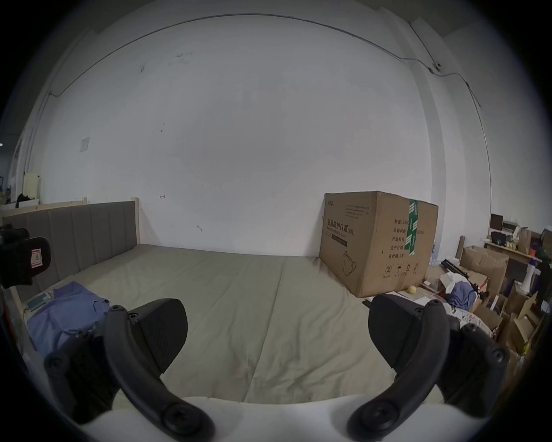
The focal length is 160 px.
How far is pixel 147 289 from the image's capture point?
0.522 m

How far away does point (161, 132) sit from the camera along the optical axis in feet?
3.243

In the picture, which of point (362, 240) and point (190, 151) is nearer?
point (362, 240)

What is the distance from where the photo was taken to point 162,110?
0.956m

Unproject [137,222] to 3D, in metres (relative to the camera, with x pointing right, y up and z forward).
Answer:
(-1.148, -0.012, 1.042)

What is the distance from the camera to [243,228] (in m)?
1.173

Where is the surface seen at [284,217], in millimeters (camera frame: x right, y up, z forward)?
(65, 27, 1197)

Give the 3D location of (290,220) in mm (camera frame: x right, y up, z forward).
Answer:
(110, 8, 1204)

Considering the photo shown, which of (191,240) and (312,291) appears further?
(191,240)

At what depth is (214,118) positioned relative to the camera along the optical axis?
3.388 ft

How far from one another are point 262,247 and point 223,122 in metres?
0.999

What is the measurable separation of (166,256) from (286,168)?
1.033 meters

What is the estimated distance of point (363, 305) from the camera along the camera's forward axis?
23.24 inches

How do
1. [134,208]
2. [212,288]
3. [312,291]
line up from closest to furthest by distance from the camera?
[212,288] → [312,291] → [134,208]

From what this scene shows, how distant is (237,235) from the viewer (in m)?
1.175

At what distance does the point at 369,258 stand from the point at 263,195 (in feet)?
2.640

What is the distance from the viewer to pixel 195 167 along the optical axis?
1.073 metres

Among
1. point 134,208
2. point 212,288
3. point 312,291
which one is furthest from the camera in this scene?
point 134,208

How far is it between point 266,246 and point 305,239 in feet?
0.975

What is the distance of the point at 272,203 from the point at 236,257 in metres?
0.458

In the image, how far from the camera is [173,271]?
0.739 metres

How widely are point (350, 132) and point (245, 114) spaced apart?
852 mm

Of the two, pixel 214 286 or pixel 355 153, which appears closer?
pixel 214 286
